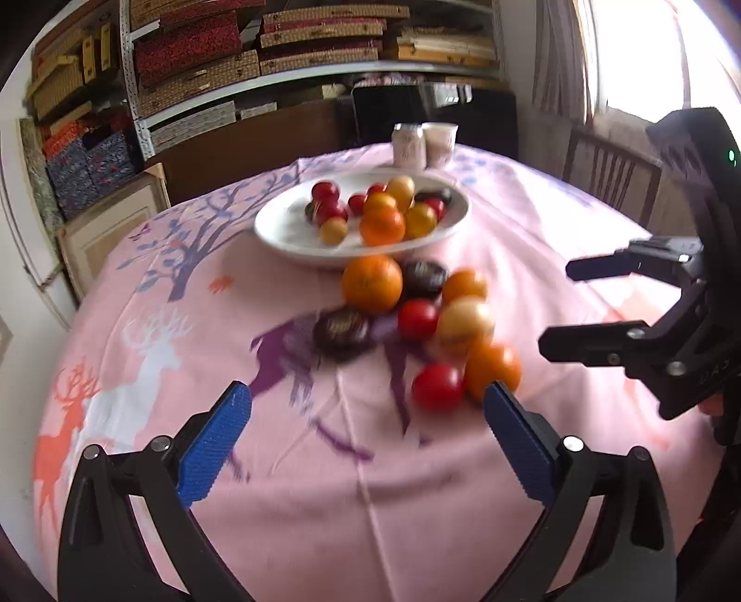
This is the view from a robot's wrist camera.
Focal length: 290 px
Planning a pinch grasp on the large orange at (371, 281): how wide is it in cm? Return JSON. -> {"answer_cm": 4.5}
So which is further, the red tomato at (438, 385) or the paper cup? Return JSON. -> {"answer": "paper cup"}
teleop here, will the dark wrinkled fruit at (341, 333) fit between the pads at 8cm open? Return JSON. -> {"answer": true}
